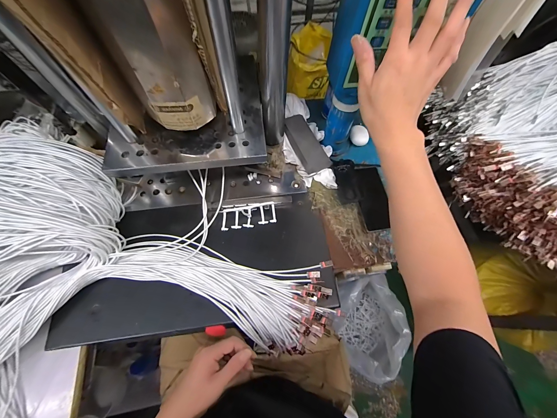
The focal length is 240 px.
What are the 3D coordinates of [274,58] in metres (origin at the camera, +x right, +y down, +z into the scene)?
(-0.007, -0.247, 0.388)

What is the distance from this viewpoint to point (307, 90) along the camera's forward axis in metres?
1.257

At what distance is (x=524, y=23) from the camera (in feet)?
0.983

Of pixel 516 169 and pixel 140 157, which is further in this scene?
pixel 516 169

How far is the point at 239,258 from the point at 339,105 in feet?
1.261

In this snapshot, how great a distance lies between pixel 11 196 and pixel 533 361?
195.0 cm

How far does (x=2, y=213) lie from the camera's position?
37.4 cm

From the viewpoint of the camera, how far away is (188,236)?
0.487 metres

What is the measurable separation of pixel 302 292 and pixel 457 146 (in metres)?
0.574

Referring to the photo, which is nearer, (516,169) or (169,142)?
(169,142)

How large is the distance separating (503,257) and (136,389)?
150.4 cm

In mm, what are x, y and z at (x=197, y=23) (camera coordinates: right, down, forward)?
(-92, -210, 269)

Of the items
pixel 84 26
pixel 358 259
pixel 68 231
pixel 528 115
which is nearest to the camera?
pixel 84 26

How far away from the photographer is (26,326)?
41.8 cm

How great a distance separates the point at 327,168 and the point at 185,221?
38.2 centimetres

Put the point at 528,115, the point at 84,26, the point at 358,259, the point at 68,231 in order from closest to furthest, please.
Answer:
the point at 84,26 → the point at 68,231 → the point at 358,259 → the point at 528,115

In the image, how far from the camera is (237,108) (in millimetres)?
392

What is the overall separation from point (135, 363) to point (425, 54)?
1.149 m

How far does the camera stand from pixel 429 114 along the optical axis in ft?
2.338

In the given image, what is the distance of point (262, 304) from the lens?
1.487ft

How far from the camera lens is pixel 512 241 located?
0.554 meters

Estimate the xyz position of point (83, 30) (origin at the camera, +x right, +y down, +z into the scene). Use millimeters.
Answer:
(-238, -217, 288)

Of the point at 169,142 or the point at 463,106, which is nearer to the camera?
the point at 169,142
